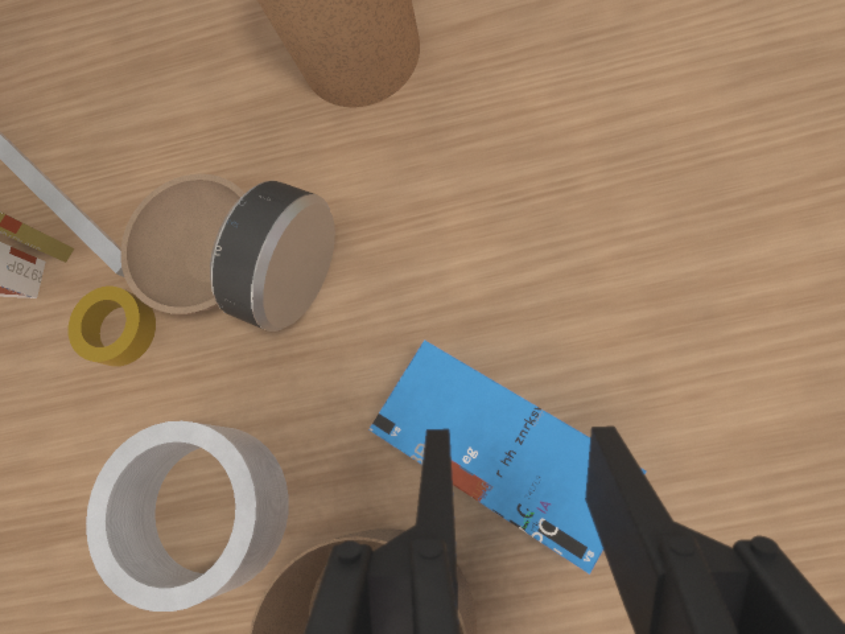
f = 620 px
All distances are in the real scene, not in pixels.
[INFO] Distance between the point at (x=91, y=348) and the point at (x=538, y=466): 29.2cm
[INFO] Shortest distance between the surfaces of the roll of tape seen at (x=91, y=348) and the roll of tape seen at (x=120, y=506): 6.3cm
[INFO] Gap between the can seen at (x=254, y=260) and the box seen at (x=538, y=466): 8.3cm
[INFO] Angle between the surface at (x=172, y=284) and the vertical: 50°
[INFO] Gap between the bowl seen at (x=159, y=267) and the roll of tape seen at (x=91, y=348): 0.9cm
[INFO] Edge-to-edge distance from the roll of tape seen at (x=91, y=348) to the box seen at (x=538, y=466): 17.5cm
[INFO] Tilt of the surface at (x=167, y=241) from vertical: 50°
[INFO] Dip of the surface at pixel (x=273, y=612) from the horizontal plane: 89°
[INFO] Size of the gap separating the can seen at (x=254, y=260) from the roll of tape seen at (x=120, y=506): 6.2cm
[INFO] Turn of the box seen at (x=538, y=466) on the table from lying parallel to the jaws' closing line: 33°
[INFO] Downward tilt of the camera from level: 73°
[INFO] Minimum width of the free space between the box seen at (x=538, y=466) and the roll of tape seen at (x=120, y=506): 7.0cm
